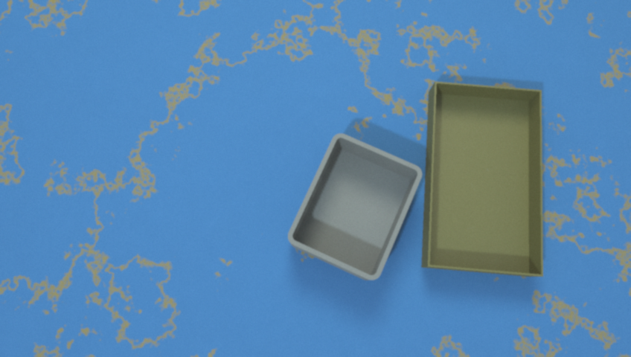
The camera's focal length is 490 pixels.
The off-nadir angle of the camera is 12°.
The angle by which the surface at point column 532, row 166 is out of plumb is 1°.
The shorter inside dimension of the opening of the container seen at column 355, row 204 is 3.0 in.
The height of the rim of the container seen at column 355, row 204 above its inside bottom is 1.4 in.
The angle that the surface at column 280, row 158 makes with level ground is 0°.
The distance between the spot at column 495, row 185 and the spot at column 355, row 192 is 5.3 in.
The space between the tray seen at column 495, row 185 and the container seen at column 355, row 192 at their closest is 0.4 in.
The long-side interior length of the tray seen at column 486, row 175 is 6.6 in.
